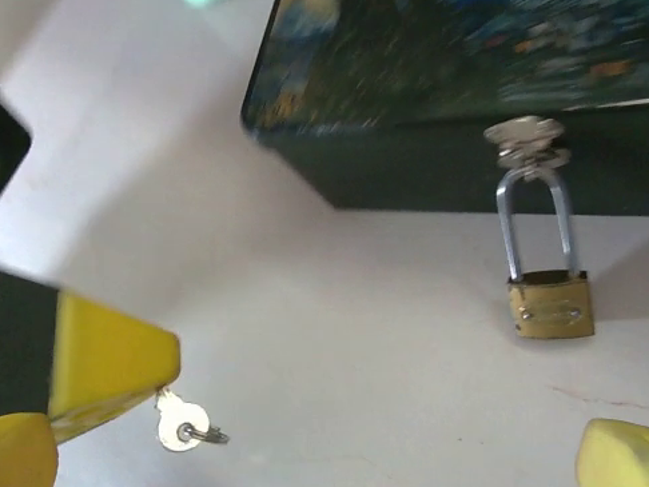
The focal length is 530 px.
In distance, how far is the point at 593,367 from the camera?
21.2cm

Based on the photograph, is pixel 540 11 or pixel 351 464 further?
pixel 351 464

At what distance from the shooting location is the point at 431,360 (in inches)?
9.65

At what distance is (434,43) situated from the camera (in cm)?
20.2

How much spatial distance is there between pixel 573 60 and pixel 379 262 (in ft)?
0.447

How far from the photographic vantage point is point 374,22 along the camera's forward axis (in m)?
0.221

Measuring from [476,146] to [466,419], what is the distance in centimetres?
11.7

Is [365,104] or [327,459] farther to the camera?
[327,459]

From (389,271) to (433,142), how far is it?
9.0 centimetres

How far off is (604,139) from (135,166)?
34.2cm

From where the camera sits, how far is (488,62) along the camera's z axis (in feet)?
0.613

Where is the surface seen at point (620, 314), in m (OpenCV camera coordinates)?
(0.120, 0.029, 0.215)

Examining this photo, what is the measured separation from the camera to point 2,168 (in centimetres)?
19.0

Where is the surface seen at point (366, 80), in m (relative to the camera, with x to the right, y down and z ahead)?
(0.017, -0.065, 0.211)

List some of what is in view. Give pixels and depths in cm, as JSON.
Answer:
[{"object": "tin", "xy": [485, 15], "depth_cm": 19.4}, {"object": "key", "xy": [190, 426], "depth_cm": 16.9}, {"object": "hasp", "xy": [526, 138], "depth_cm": 18.1}]

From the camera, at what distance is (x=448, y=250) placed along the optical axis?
0.261m

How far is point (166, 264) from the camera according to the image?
1.167 ft

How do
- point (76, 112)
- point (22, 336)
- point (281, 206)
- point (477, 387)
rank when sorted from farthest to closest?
point (76, 112) → point (281, 206) → point (477, 387) → point (22, 336)
